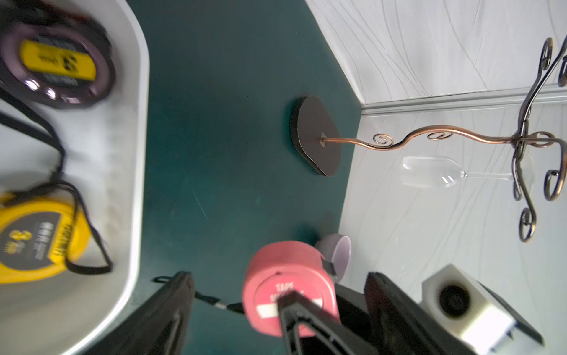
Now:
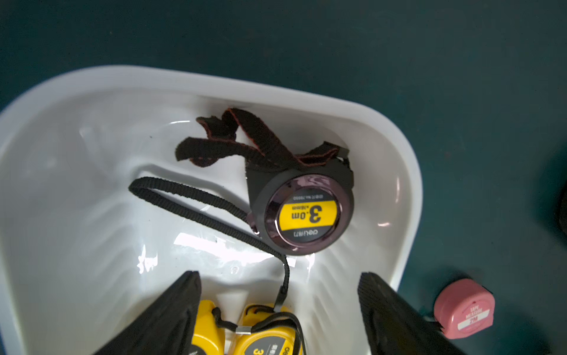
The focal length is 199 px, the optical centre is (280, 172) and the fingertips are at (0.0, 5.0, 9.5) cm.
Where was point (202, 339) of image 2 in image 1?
out of view
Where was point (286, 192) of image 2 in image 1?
[27, 30]
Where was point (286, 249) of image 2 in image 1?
[40, 95]
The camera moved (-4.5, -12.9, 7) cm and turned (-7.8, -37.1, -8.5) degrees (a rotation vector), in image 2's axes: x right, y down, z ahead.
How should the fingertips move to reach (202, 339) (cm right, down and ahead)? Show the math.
Match in image 1: out of view, so can't triangulate
Estimated depth ≈ 13.4 cm
Right of the camera ≈ -5.3 cm
Down from the camera ≈ 10.6 cm
From the fingertips = (right, down, depth) − fingertips = (-5.3, 10.6, 13.4) − (0.0, 5.0, 9.5) = (-5.3, 5.6, 3.9) cm
If I closed now, would that point be between the fingertips? no
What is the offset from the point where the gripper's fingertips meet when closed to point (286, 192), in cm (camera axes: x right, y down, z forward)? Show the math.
Match in image 1: (27, 30)
Lens distortion: small
Corrected for the turn = (27, 30) rotated by (7.8, 37.1, 8.5) degrees = (234, 30)
Disparity in y = 30 − 192 = -162 px
Pixels from centre = 30 − 172 = -142 px
Depth = (focal length × move down − pixels from centre × move ahead) ÷ disparity = (199 × (-12.9) − (-142) × 7) ÷ (-162) = (-2567.1 − (-994)) ÷ (-162) = -1573.1 ÷ (-162) = 9.7 cm
Right of the camera = (x − centre x) × depth ÷ focal length = (286 − 280) × 9.7 ÷ 199 = 0.3 cm
Down from the camera = (y − centre y) × depth ÷ focal length = (192 − 172) × 9.7 ÷ 199 = 1.0 cm
From the fingertips = (right, down, depth) − fingertips = (0.3, 1.0, 9.7) − (0.0, 5.0, 9.5) = (0.3, -4.0, 0.2) cm
If I closed now, would that point be between the fingertips? no
